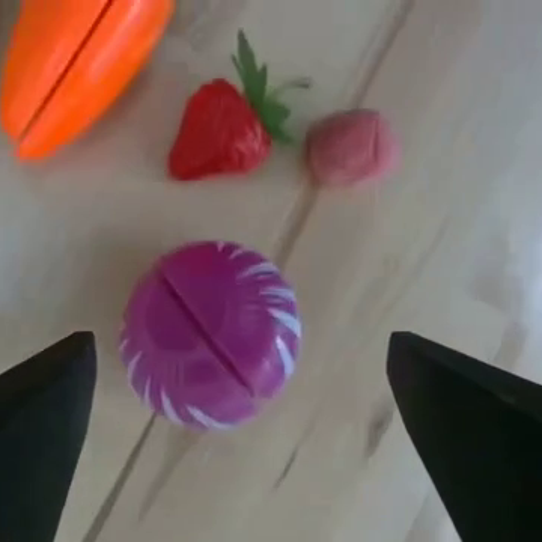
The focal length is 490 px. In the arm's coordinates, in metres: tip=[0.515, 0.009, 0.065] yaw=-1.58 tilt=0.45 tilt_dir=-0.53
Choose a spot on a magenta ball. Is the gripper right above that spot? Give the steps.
Magenta ball: at (210, 330)
Going straight down, the gripper lands at: (232, 345)
Offset right in the image ≈ -0.005 m
Offset up in the image ≈ 0.004 m
Image right, in the arm's axes = (cos(yaw), sin(yaw)) = (cos(-1.58), sin(-1.58)) = (-0.009, -1.000)
Image up, in the arm's axes = (-sin(yaw), cos(yaw)) = (1.000, -0.009)
Move = offset right * image right + offset up * image up = -0.005 * (-0.009, -1.000) + 0.004 * (1.000, -0.009) = (0.004, 0.005) m
Target = tip + move = (0.515, 0.009) + (0.004, 0.005) = (0.519, 0.014) m
Distance to move = sqrt(0.004^2 + 0.005^2) = 0.006 m
Lined up (within 0.02 m)? 0.006 < 0.02, so yes
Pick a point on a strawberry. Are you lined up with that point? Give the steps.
Strawberry: at (234, 119)
Going straight down, the gripper lands at: (232, 345)
Offset right in the image ≈ 0.006 m
Offset up in the image ≈ 0.068 m
Image right, in the arm's axes = (cos(yaw), sin(yaw)) = (cos(-1.58), sin(-1.58)) = (-0.009, -1.000)
Image up, in the arm's axes = (-sin(yaw), cos(yaw)) = (1.000, -0.009)
Move = offset right * image right + offset up * image up = 0.006 * (-0.009, -1.000) + 0.068 * (1.000, -0.009) = (0.068, -0.007) m
Target = tip + move = (0.515, 0.009) + (0.068, -0.007) = (0.583, 0.002) m
Distance to move = sqrt(0.068^2 + (-0.007)^2) = 0.068 m
Lined up (within 0.02 m)? 0.068 >= 0.02, so no
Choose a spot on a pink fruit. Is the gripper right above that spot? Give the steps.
Pink fruit: at (351, 142)
Going straight down, the gripper lands at: (232, 345)
Offset right in the image ≈ 0.049 m
Offset up in the image ≈ 0.065 m
Image right, in the arm's axes = (cos(yaw), sin(yaw)) = (cos(-1.58), sin(-1.58)) = (-0.009, -1.000)
Image up, in the arm's axes = (-sin(yaw), cos(yaw)) = (1.000, -0.009)
Move = offset right * image right + offset up * image up = 0.049 * (-0.009, -1.000) + 0.065 * (1.000, -0.009) = (0.065, -0.050) m
Target = tip + move = (0.515, 0.009) + (0.065, -0.050) = (0.580, -0.041) m
Distance to move = sqrt(0.065^2 + (-0.050)^2) = 0.082 m
Lined up (within 0.02 m)? 0.082 >= 0.02, so no
